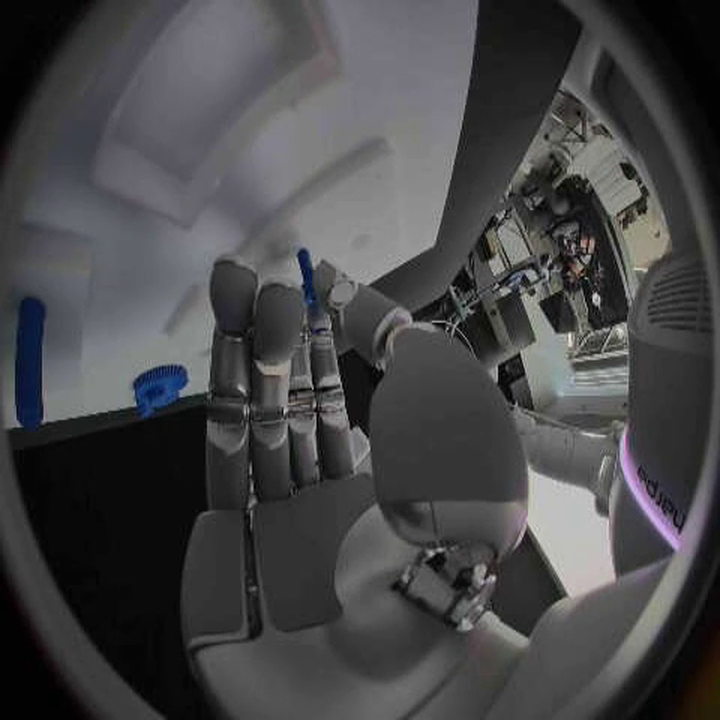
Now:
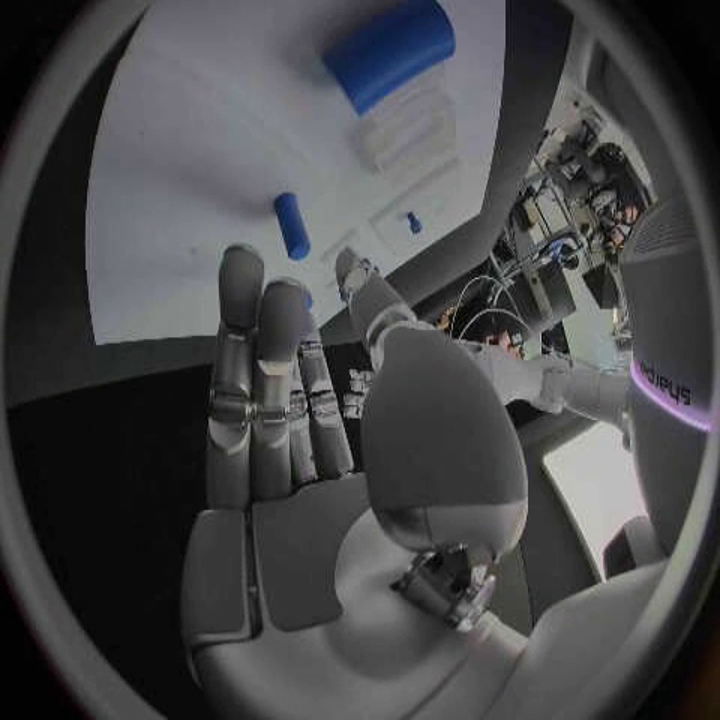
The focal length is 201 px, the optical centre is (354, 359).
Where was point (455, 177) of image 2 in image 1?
[385, 180]
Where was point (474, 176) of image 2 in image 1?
[426, 182]
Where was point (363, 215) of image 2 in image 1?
[203, 263]
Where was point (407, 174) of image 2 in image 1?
[263, 174]
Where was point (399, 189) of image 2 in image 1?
[259, 207]
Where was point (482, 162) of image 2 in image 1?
[440, 157]
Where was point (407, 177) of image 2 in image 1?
[266, 180]
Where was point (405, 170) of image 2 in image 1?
[254, 164]
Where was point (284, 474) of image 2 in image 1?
on the gripper
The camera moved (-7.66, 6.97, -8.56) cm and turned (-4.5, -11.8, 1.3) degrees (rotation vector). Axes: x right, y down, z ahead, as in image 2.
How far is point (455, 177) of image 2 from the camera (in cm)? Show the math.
Match in image 1: (385, 180)
Lens distortion: too large to triangulate
Estimated depth ~ 17.2 cm
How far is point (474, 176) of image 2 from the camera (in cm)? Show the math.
Match in image 1: (426, 182)
Lens distortion: too large to triangulate
Estimated depth ~ 18.0 cm
